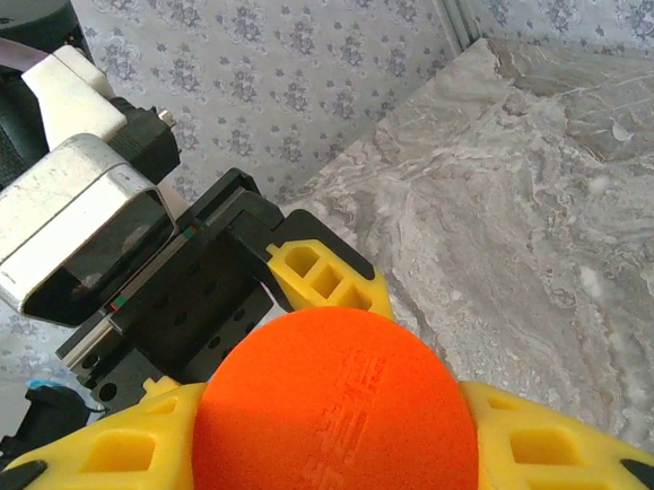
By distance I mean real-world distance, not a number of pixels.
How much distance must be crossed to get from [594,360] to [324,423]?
33.0 cm

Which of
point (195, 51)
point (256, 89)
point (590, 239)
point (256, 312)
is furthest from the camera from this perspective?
point (256, 89)

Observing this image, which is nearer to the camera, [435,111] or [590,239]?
[590,239]

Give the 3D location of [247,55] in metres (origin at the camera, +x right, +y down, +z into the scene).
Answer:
(-0.118, -0.282, 0.654)

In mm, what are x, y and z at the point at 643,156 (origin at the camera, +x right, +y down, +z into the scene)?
(298, -84, 412)

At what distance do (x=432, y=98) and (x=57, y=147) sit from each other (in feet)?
2.104

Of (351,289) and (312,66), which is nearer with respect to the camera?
(351,289)

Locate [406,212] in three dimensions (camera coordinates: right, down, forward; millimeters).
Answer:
(96, -39, 540)

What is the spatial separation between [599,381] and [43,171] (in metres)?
0.356

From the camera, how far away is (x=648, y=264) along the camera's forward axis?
34.7 centimetres

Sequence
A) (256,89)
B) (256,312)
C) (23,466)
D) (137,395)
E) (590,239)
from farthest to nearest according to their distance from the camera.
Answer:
1. (256,89)
2. (590,239)
3. (256,312)
4. (137,395)
5. (23,466)

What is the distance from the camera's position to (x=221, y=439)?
0.069 metres

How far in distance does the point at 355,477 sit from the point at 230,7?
678mm

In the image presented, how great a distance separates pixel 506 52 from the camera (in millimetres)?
644

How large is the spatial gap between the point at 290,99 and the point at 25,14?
57.8 cm

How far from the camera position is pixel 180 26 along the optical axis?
60.2 centimetres

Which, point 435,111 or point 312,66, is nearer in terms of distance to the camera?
point 435,111

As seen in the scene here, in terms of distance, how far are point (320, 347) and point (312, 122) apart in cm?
70.3

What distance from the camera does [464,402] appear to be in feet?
0.232

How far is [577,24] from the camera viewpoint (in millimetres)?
559

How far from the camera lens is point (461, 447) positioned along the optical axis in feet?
0.217

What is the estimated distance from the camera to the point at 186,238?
16.8 centimetres

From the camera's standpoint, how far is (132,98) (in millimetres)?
621
